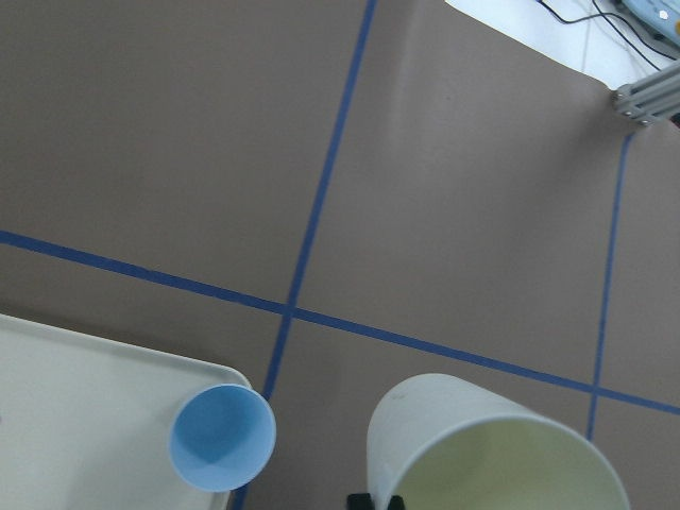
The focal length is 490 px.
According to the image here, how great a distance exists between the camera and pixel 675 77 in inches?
23.02

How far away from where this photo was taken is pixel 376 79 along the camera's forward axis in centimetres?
54.6

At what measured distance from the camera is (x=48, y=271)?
40.6cm

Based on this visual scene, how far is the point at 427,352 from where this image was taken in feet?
1.742

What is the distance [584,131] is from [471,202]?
8.64 inches

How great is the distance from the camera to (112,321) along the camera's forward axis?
16.52 inches

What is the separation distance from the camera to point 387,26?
1.834 ft

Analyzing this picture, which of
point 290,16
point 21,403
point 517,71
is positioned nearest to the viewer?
point 21,403

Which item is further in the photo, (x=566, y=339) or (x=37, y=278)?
(x=566, y=339)

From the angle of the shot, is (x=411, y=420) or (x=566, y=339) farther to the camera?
(x=566, y=339)

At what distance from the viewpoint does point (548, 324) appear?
1.961ft

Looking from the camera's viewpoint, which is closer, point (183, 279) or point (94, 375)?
point (94, 375)

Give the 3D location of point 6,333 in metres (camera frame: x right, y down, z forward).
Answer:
(-0.263, 0.059, 0.388)

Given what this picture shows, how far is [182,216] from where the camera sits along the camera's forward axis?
0.452m

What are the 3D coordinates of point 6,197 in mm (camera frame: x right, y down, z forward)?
(-272, -50, 402)

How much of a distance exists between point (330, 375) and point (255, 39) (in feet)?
1.133

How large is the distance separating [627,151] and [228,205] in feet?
1.831

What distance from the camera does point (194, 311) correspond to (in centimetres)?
44.6

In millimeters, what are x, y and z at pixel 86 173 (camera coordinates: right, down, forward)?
(-219, -73, 426)

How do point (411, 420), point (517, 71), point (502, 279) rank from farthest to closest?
point (517, 71), point (502, 279), point (411, 420)

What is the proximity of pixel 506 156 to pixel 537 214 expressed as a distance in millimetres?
81

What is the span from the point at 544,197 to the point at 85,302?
52.4cm

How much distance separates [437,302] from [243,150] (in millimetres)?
260
